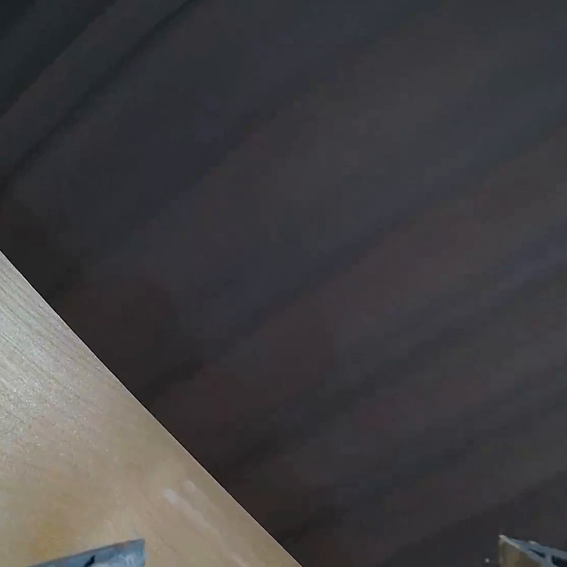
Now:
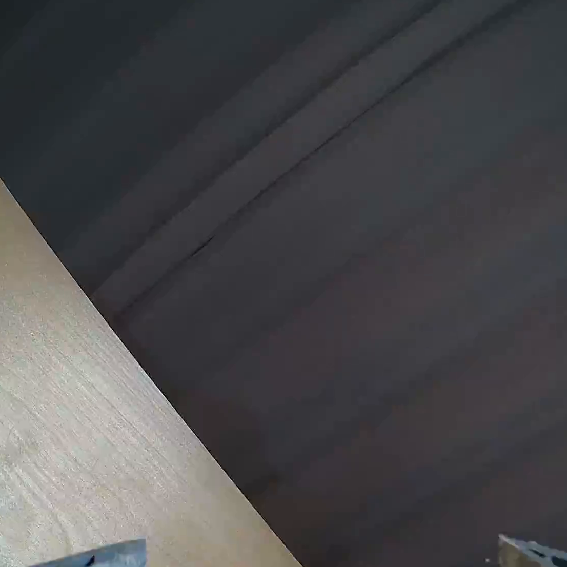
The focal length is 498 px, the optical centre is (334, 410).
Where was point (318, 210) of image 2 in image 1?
[232, 39]
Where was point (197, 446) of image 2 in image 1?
[26, 287]
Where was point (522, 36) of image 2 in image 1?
out of view
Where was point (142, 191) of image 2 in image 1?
[28, 29]
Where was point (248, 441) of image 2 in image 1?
[162, 320]
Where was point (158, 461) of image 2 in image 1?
out of view
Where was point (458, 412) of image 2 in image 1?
[396, 284]
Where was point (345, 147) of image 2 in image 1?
out of view
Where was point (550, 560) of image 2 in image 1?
on the gripper
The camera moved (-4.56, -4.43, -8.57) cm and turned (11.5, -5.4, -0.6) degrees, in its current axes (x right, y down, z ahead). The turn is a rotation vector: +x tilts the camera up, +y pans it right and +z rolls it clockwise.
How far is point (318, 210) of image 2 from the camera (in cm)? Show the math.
Same point in image 1: (232, 39)
Lens distortion: too large to triangulate
Depth by eye ≈ 83.6 cm
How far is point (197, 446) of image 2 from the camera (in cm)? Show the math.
Same point in image 1: (26, 287)
Lens distortion: too large to triangulate
Depth by eye ≈ 38.8 cm
